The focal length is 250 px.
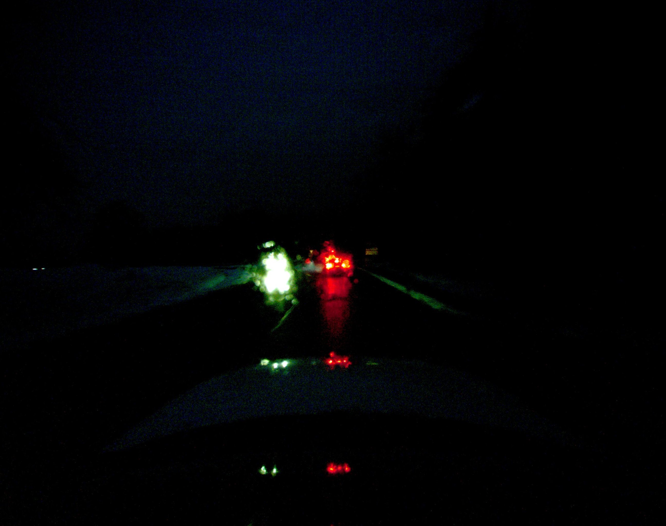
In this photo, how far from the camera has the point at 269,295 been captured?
1115 centimetres

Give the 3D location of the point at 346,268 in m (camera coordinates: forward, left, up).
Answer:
(23.64, -0.87, -0.66)

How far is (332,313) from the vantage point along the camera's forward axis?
7.17 m

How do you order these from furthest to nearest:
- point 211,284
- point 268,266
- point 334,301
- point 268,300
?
point 268,266 > point 211,284 > point 268,300 > point 334,301

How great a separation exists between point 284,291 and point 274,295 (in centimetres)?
166

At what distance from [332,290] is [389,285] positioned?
3501mm

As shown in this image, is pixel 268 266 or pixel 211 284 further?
pixel 268 266

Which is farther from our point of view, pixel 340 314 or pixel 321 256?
pixel 321 256

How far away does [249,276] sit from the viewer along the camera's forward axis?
23.5m

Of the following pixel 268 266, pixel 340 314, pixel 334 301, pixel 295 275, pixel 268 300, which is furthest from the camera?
pixel 268 266

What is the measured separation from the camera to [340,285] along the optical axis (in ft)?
47.4

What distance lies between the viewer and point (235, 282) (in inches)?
700

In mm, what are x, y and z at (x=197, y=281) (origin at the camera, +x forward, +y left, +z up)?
(17842, 10024, -1406)

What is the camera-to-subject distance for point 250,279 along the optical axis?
2114 cm

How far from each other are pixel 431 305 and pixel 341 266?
15967 mm

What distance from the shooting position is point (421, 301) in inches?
351

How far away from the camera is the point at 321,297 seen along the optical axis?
1006 centimetres

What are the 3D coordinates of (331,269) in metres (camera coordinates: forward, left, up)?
(23.62, 0.56, -0.73)

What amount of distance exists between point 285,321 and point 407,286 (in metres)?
7.55

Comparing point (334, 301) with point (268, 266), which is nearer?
point (334, 301)

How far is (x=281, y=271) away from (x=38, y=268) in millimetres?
61796

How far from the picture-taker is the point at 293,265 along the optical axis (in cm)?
3059

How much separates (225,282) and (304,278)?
39.3 ft
